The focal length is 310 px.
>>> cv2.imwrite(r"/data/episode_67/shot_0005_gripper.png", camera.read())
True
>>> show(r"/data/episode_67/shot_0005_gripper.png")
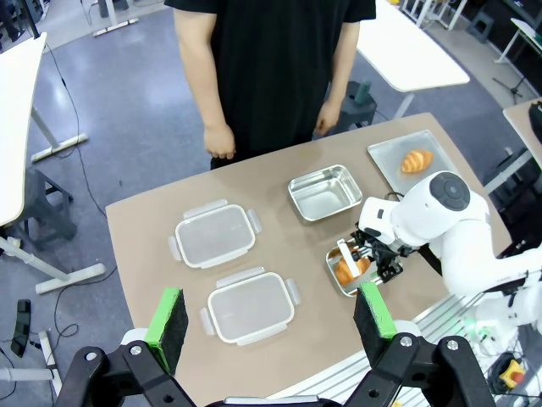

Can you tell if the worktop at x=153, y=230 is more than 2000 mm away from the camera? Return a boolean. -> False
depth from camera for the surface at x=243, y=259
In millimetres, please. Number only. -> 752
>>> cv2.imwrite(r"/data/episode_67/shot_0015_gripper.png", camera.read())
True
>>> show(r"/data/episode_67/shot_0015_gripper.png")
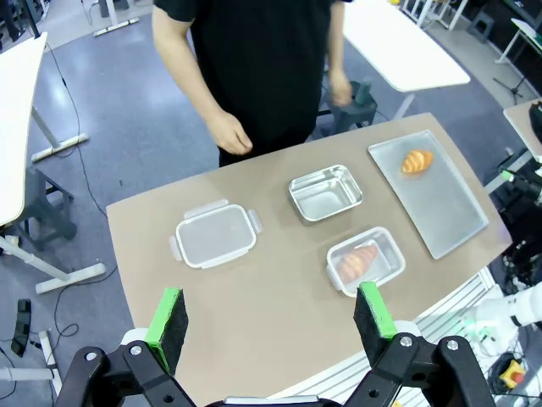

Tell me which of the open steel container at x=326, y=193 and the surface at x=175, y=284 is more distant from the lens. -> open steel container at x=326, y=193
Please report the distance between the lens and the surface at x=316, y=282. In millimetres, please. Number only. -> 743
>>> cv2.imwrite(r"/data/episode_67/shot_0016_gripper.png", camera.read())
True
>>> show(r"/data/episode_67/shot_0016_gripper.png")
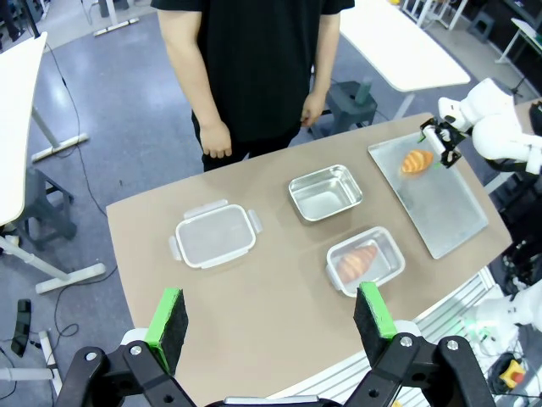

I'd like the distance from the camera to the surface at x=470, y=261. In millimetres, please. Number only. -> 807
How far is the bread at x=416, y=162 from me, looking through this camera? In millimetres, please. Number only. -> 894
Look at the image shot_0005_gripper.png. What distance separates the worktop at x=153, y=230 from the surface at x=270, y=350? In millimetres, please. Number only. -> 419
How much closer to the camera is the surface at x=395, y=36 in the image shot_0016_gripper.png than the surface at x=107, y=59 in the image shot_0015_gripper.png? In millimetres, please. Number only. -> 985
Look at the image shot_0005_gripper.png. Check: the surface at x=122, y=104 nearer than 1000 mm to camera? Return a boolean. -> False
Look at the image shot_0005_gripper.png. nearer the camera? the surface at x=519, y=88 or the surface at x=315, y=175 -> surface at x=315, y=175
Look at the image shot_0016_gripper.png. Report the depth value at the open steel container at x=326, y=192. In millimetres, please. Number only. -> 859
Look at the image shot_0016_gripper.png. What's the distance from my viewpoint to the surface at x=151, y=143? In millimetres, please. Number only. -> 1944
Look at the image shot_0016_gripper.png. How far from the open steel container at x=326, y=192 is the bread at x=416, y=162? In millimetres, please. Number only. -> 322
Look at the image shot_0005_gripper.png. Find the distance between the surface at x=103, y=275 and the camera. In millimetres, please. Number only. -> 1539
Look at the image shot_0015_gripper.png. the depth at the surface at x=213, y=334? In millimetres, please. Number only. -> 661
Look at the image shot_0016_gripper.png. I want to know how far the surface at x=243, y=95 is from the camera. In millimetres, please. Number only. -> 742
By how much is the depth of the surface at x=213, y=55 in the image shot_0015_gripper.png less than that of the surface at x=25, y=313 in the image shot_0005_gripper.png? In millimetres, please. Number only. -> 671
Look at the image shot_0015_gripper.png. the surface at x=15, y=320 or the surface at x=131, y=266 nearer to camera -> surface at x=131, y=266
